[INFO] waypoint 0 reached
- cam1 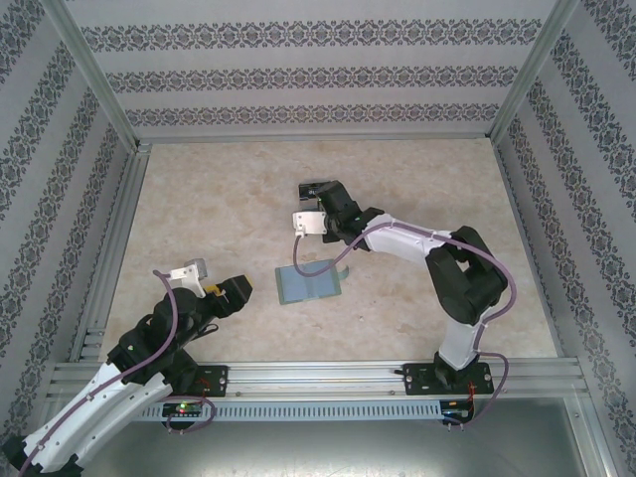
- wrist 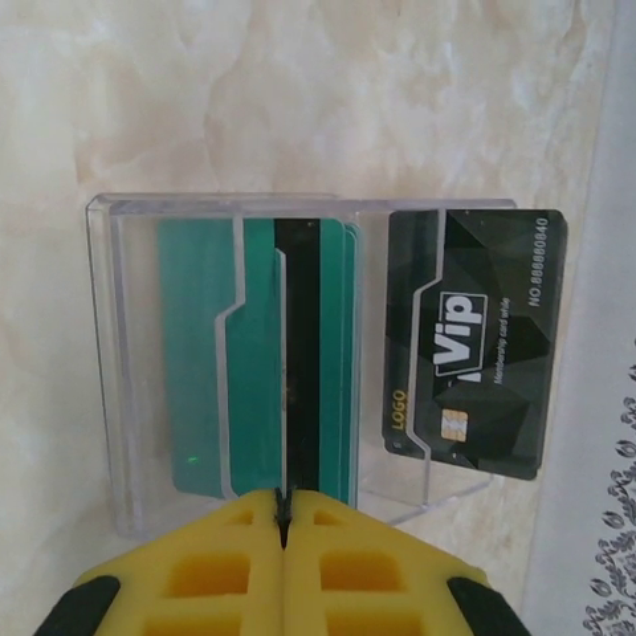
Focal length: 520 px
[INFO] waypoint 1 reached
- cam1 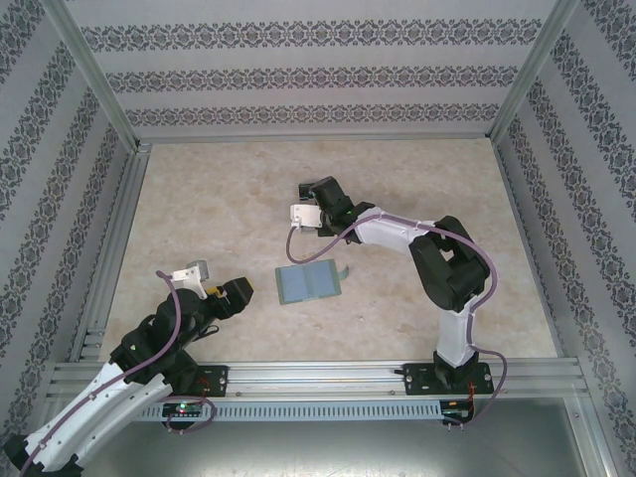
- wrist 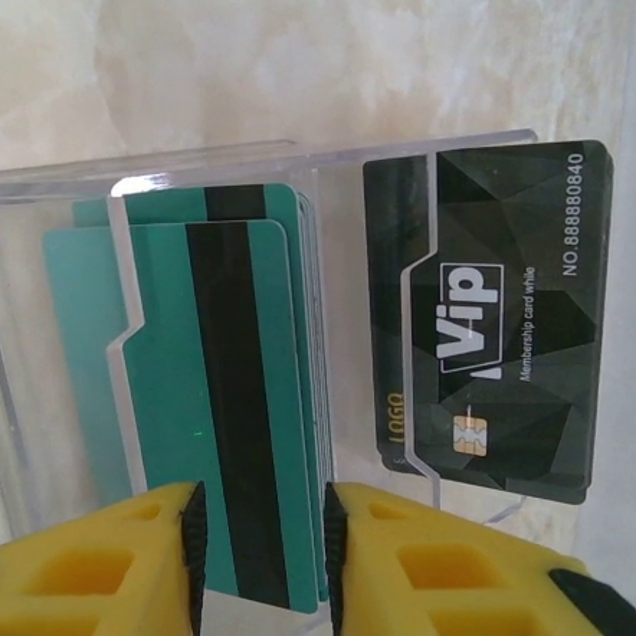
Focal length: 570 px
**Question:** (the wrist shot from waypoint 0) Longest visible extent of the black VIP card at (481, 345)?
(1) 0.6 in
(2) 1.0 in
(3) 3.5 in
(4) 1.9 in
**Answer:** (3) 3.5 in

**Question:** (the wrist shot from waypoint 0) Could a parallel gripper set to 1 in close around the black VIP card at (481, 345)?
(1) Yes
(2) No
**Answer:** (2) No

